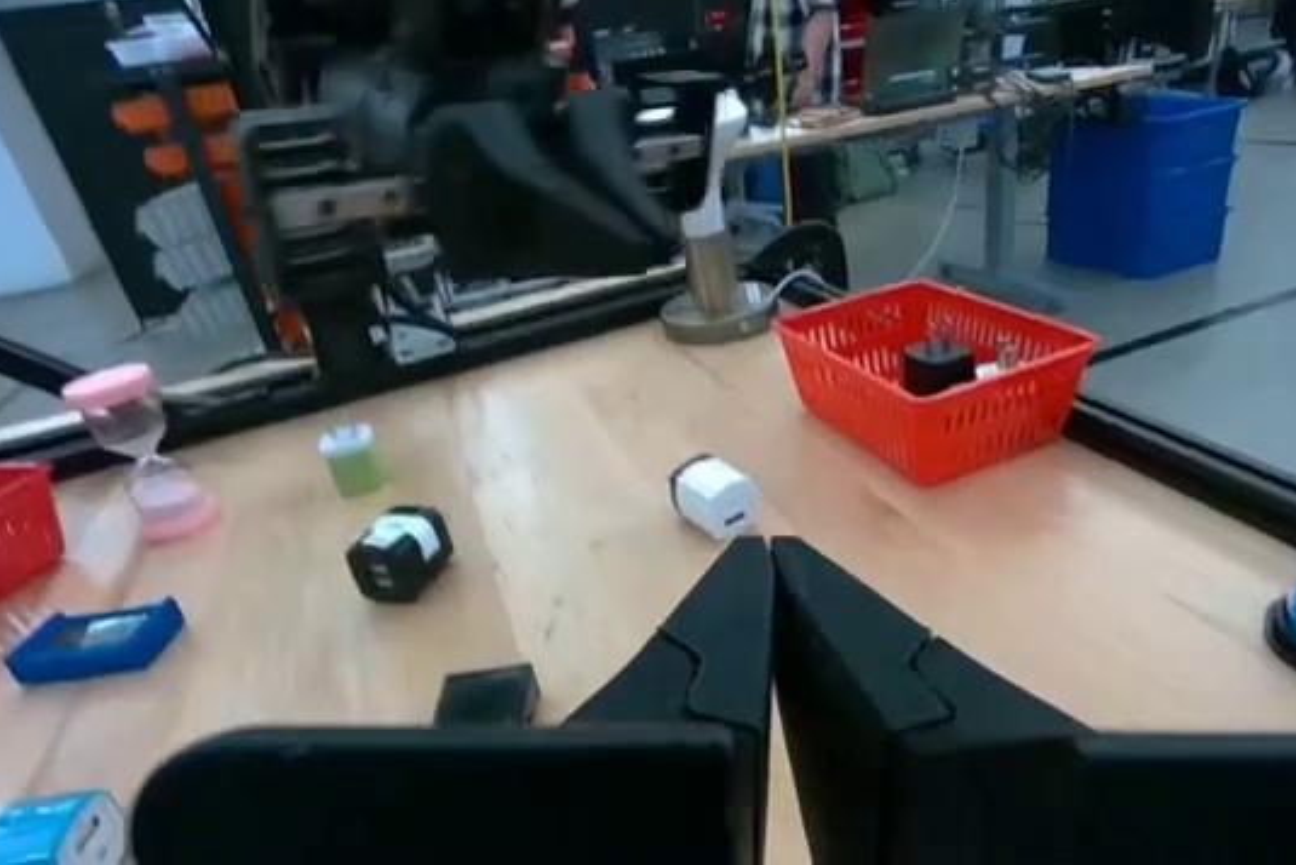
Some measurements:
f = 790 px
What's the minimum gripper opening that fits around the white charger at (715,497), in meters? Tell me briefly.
Edge to edge, the white charger at (715,497) spans 0.032 meters.

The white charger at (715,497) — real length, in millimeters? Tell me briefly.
Judging from the image, the white charger at (715,497) is about 46 millimeters long.

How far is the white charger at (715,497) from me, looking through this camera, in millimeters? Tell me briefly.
The white charger at (715,497) appears at a camera distance of 370 millimeters.

